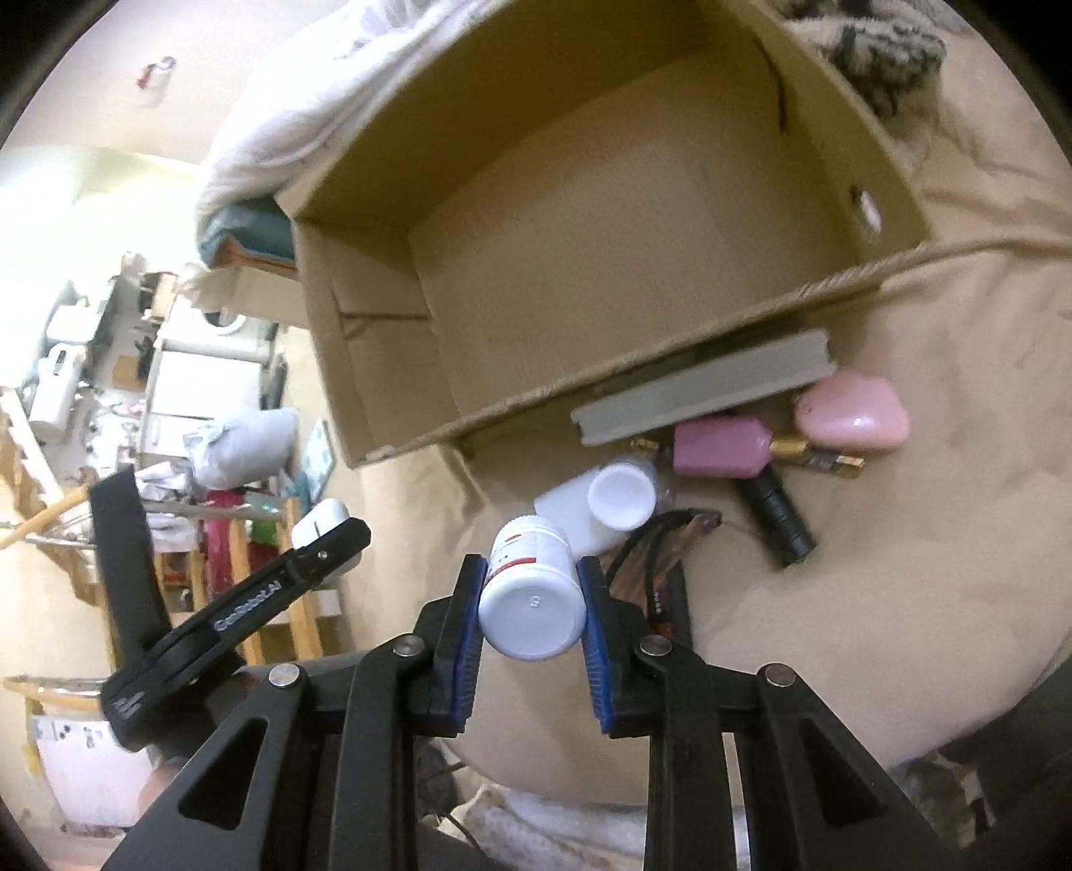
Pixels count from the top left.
Tell me how wide the white pill bottle @ (534, 612) is. No need to be exact.
24 millimeters

Identify the one closer to the camera: the white pill bottle @ (534, 612) or the black cylinder @ (787, 533).
1) the white pill bottle 2) the black cylinder
1) the white pill bottle

Between the black cylinder @ (787, 533) and the white pill bottle @ (534, 612), how far is it?
1) 122 millimeters 2) 172 millimeters
1) 122 millimeters

